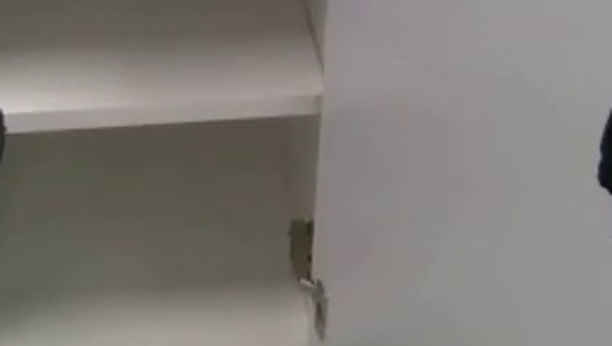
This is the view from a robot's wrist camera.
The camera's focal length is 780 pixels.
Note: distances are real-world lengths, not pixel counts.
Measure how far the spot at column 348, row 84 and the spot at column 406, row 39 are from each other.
~10.1cm
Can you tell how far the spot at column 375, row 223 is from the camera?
~46.3cm
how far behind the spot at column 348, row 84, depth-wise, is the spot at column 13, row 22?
~11.0cm
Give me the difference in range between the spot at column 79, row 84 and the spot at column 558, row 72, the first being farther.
~27.7cm
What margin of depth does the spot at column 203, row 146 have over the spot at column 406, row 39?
~46.3cm
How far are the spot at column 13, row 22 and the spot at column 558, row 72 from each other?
~45.5cm
